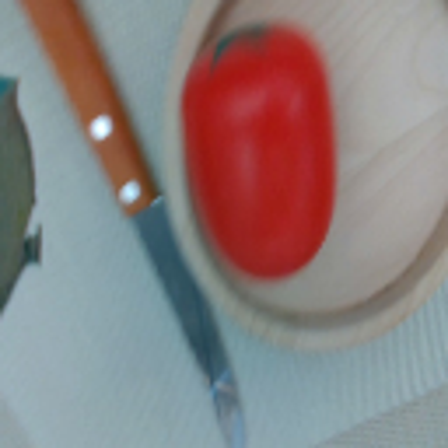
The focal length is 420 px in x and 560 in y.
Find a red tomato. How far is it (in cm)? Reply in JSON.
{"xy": [257, 148], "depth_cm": 14.3}
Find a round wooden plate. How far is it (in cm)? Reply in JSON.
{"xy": [393, 264], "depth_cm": 18.4}
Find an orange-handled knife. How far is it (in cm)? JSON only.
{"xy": [106, 131], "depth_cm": 17.1}
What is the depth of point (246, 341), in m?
0.205
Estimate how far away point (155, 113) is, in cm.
17.7
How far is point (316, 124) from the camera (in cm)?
14.6
